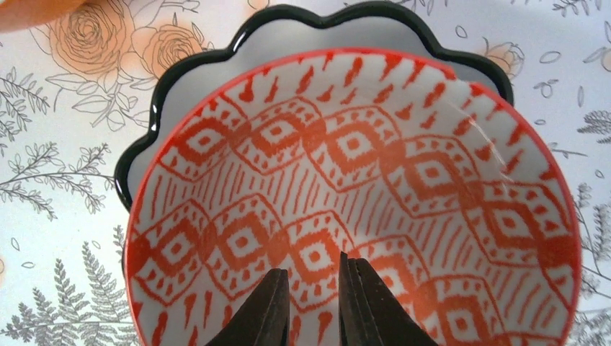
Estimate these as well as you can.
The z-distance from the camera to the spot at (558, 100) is 13.4 cm.
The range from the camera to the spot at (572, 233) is 7.7 cm.
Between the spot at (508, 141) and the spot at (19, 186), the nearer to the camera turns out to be the spot at (508, 141).
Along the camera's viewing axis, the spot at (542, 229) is 8.2 cm out.
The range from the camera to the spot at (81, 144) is 14.7 cm.
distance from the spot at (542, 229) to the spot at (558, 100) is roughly 8.4 cm
